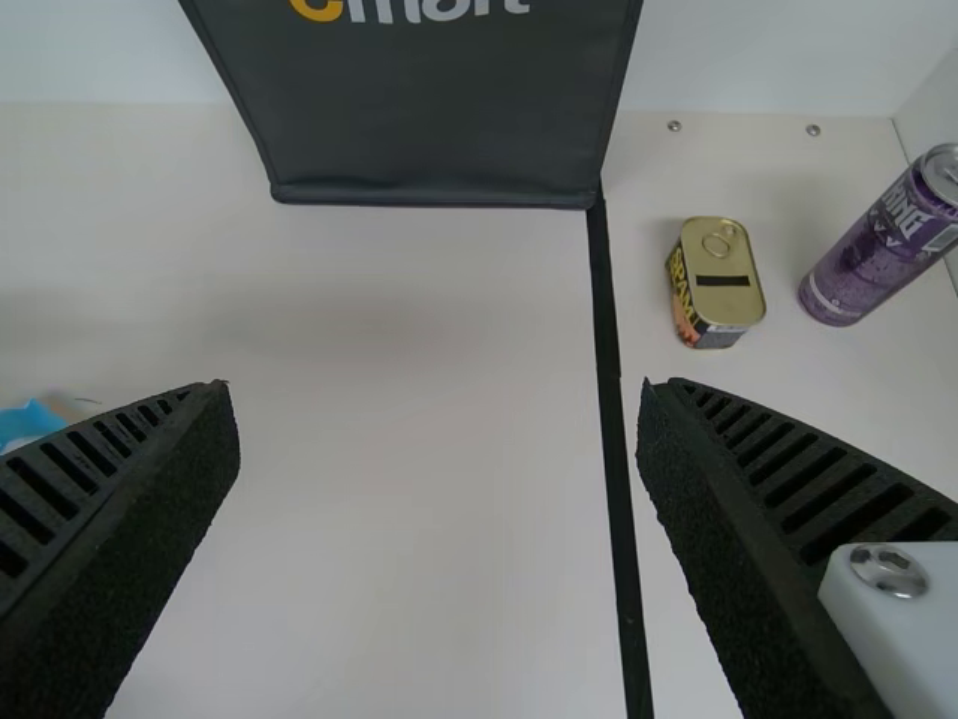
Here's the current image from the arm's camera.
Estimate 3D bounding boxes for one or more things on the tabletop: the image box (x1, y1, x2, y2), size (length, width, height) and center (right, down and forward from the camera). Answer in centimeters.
- gold tin can: [666, 217, 766, 349]; [10.4, 6.3, 4.2]; [18.8, -5.9, 48.1] cm

